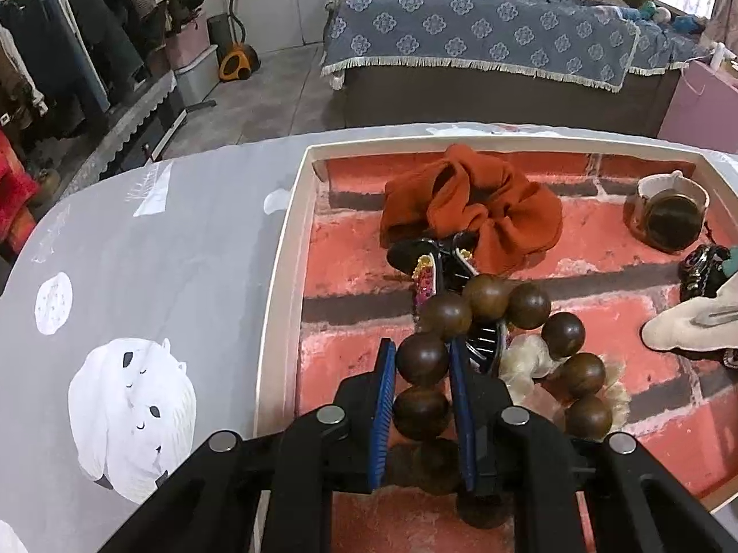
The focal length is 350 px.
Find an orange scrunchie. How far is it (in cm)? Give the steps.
Location: (470, 191)
Endpoints: (386, 185), (560, 232)
Size in the image = √((560 - 386)² + (232 - 185)²) = 180 px
Physical size ≈ 9.4 cm
Distance from the camera = focal length × physical size / size in the image = 350 × 9.4 / 180 = 18.3 cm
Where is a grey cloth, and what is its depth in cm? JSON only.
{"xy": [413, 17], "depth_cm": 104.3}
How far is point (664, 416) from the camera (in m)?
0.134
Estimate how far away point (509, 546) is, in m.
0.104
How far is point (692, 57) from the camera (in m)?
1.153
